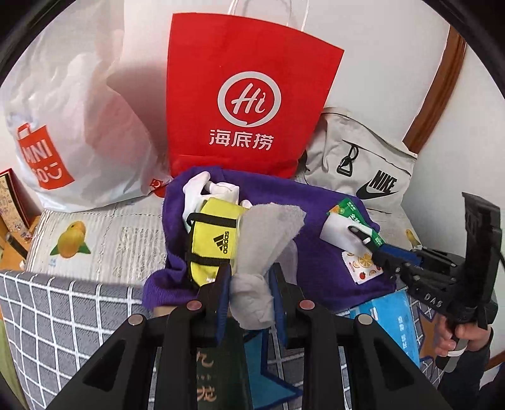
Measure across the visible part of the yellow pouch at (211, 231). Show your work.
Real span ≈ 10.1 cm
Edges: (199, 286), (219, 199)
Span in the image = √((219 − 199)² + (286 − 199)²) = 89 px
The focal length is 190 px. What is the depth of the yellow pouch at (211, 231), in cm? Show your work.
Distance from the camera = focal length × real span ÷ span in the image = 190 × 10.1 ÷ 89 = 21.6 cm
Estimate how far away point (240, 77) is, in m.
0.195
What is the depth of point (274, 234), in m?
0.122
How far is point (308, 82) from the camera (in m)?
0.207
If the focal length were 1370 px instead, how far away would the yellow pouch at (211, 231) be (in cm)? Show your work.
Distance from the camera = focal length × real span ÷ span in the image = 1370 × 10.1 ÷ 89 = 155.5 cm
